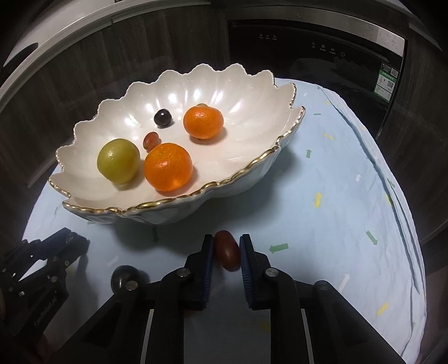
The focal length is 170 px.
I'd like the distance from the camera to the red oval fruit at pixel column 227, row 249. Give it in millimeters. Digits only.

112

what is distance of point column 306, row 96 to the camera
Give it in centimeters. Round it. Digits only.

26

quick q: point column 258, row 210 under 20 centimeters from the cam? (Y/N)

Y

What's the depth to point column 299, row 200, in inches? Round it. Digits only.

6

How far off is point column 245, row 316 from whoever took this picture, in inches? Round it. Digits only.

4

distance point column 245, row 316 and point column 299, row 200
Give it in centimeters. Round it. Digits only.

10

